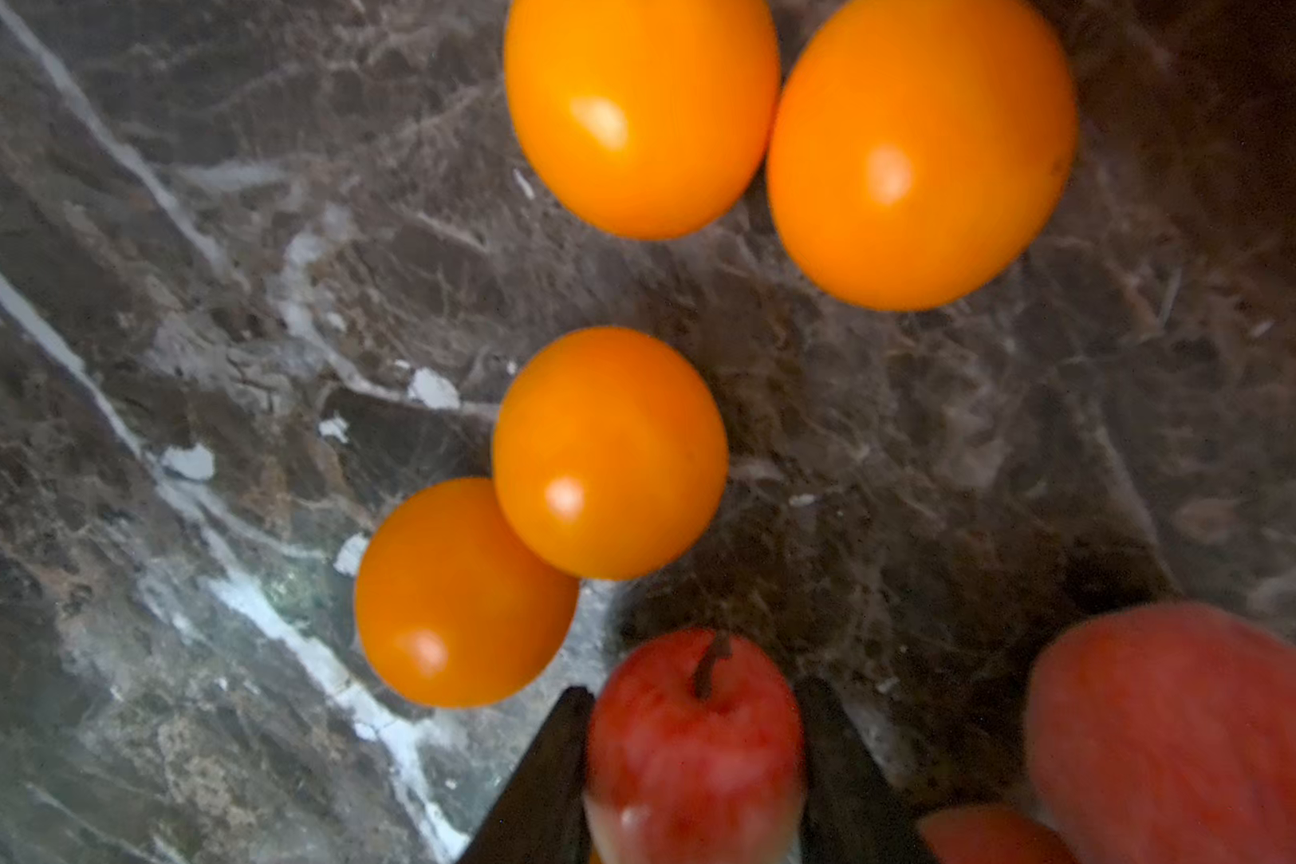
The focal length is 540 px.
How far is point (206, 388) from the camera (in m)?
0.106
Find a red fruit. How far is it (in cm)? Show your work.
Pixel: (693, 752)
Endpoints: (587, 757), (805, 757)
Size in the image = 805 - 587 = 218 px
True size ≈ 3.1 cm
Distance = focal length × true size / size in the image = 540 × 3.1 / 218 = 7.7 cm
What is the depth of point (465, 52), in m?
0.085
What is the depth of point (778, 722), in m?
0.078
